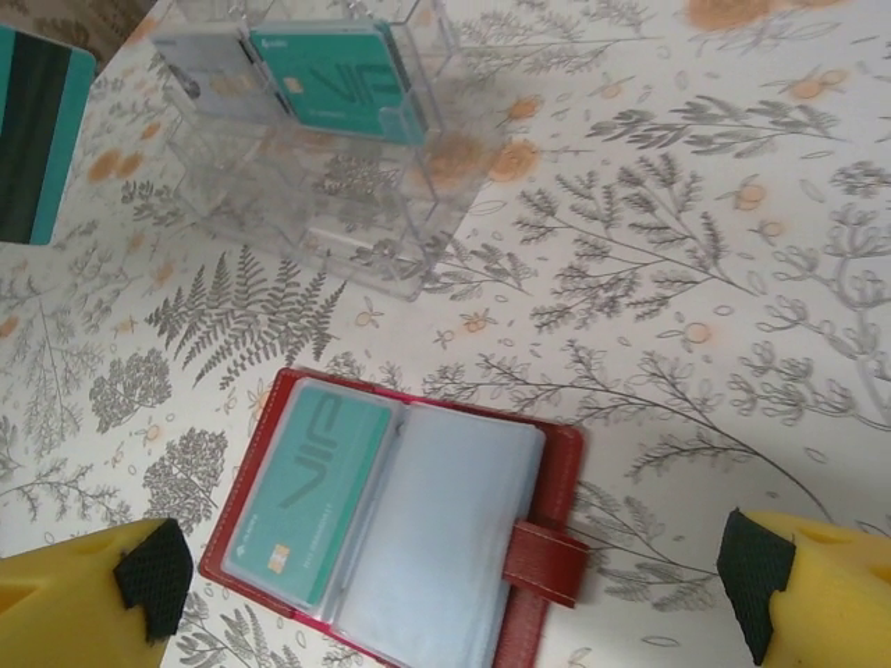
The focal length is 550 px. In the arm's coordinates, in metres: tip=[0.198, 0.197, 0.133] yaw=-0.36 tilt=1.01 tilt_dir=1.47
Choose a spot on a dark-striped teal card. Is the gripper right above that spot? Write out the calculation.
Dark-striped teal card: pixel (34, 139)
Going straight down, the gripper lands at: (585, 588)
Offset right in the picture: about -0.124 m
Offset up in the picture: about 0.122 m
Picture right, in the arm's axes = (cos(yaw), sin(yaw)) = (cos(-0.36), sin(-0.36)) = (0.936, -0.352)
Picture up, in the arm's axes = (-sin(yaw), cos(yaw)) = (0.352, 0.936)
Move = offset right * picture right + offset up * picture up = -0.124 * (0.936, -0.352) + 0.122 * (0.352, 0.936) = (-0.073, 0.158) m
New position = tip + move = (0.198, 0.197) + (-0.073, 0.158) = (0.125, 0.355) m
Length of the move = sqrt((-0.073)^2 + 0.158^2) = 0.174 m
Lined up (within 0.02 m)? 0.174 >= 0.02, so no
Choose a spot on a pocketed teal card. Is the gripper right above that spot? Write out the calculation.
Pocketed teal card: pixel (313, 480)
Going straight down, the gripper lands at: (585, 588)
Offset right in the picture: about -0.114 m
Offset up in the picture: about 0.049 m
Picture right, in the arm's axes = (cos(yaw), sin(yaw)) = (cos(-0.36), sin(-0.36)) = (0.936, -0.352)
Picture up, in the arm's axes = (-sin(yaw), cos(yaw)) = (0.352, 0.936)
Move = offset right * picture right + offset up * picture up = -0.114 * (0.936, -0.352) + 0.049 * (0.352, 0.936) = (-0.089, 0.086) m
New position = tip + move = (0.198, 0.197) + (-0.089, 0.086) = (0.109, 0.283) m
Length of the move = sqrt((-0.089)^2 + 0.086^2) = 0.124 m
Lined up (within 0.02 m)? 0.124 >= 0.02, so no
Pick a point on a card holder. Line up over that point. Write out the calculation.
Card holder: pixel (556, 466)
Going straight down, the gripper lands at: (585, 588)
Offset right in the picture: about -0.005 m
Offset up in the picture: about 0.043 m
Picture right, in the arm's axes = (cos(yaw), sin(yaw)) = (cos(-0.36), sin(-0.36)) = (0.936, -0.352)
Picture up, in the arm's axes = (-sin(yaw), cos(yaw)) = (0.352, 0.936)
Move = offset right * picture right + offset up * picture up = -0.005 * (0.936, -0.352) + 0.043 * (0.352, 0.936) = (0.010, 0.042) m
New position = tip + move = (0.198, 0.197) + (0.010, 0.042) = (0.208, 0.239) m
Length of the move = sqrt(0.010^2 + 0.042^2) = 0.043 m
Lined up before the move (within 0.02 m)? 0.043 >= 0.02, so no
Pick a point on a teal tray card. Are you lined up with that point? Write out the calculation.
Teal tray card: pixel (327, 75)
Going straight down, the gripper lands at: (585, 588)
Offset right in the picture: about -0.073 m
Offset up in the picture: about 0.213 m
Picture right, in the arm's axes = (cos(yaw), sin(yaw)) = (cos(-0.36), sin(-0.36)) = (0.936, -0.352)
Picture up, in the arm's axes = (-sin(yaw), cos(yaw)) = (0.352, 0.936)
Move = offset right * picture right + offset up * picture up = -0.073 * (0.936, -0.352) + 0.213 * (0.352, 0.936) = (0.007, 0.225) m
New position = tip + move = (0.198, 0.197) + (0.007, 0.225) = (0.205, 0.422) m
Length of the move = sqrt(0.007^2 + 0.225^2) = 0.225 m
Lined up (within 0.02 m)? 0.225 >= 0.02, so no
